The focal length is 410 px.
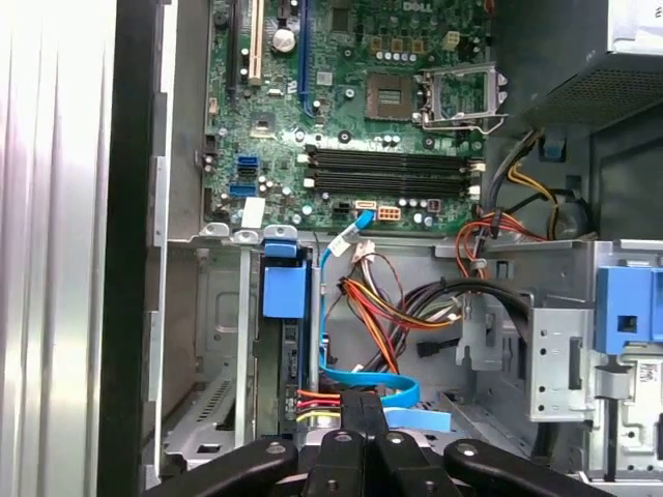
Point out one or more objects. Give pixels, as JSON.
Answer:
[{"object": "flat blue cable", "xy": [381, 379]}]

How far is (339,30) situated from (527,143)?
191mm

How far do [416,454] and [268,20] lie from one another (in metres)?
0.362

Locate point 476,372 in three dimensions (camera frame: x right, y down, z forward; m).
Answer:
(0.132, 0.108, 0.372)

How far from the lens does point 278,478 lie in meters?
0.103

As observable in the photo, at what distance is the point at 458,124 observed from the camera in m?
0.357

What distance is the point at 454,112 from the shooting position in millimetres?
360

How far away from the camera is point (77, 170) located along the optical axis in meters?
0.361

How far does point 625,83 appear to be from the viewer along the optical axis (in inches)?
10.22

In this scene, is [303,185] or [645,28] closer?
[645,28]

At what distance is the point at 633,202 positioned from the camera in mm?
325

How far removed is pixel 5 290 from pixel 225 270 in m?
0.193

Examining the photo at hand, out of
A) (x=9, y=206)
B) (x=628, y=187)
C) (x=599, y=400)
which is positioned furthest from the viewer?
(x=9, y=206)

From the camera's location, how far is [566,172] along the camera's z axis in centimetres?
37.7

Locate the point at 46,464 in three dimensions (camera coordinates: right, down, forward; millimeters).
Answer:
(-251, 185, 357)

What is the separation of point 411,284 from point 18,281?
349 millimetres

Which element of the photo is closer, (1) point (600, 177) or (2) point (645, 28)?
(2) point (645, 28)

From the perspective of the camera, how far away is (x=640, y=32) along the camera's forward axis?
22.5 centimetres
